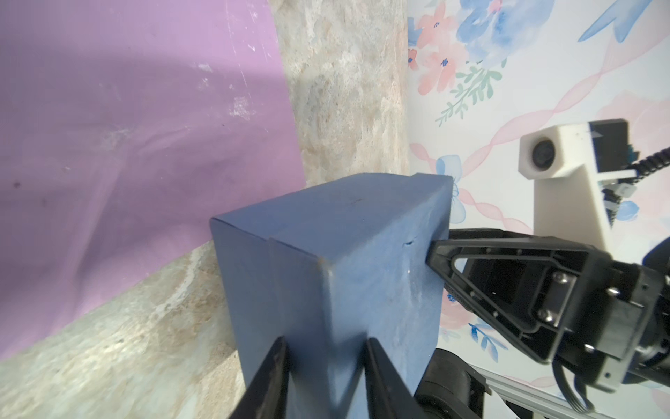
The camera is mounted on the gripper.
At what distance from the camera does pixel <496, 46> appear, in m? approx. 0.422 m
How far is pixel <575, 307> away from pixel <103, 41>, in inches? approx. 10.5 in
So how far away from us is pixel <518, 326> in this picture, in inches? approx. 5.2 in
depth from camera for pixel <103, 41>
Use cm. approx. 11.0 cm
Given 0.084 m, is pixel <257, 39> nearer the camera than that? no
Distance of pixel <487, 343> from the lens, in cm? approx. 56.6 cm
